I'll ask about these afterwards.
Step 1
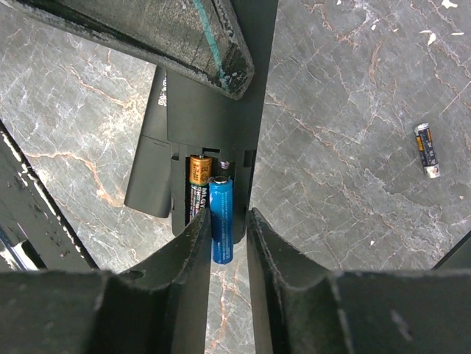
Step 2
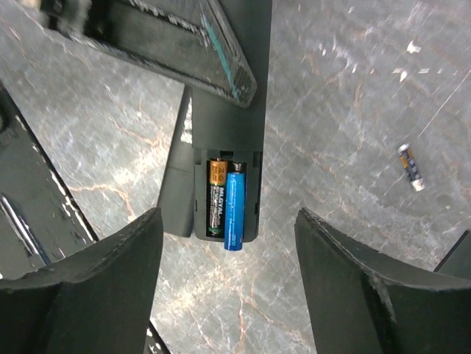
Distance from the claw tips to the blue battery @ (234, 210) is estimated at 2.2 centimetres.
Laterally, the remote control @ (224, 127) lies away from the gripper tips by 0.2 centimetres left.
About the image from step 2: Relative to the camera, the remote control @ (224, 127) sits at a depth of 16.1 centimetres.
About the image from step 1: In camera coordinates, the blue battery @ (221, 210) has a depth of 13.9 centimetres.
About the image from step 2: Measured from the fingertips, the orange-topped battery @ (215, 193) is 2.7 centimetres away.
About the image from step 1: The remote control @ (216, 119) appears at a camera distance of 12.2 centimetres.
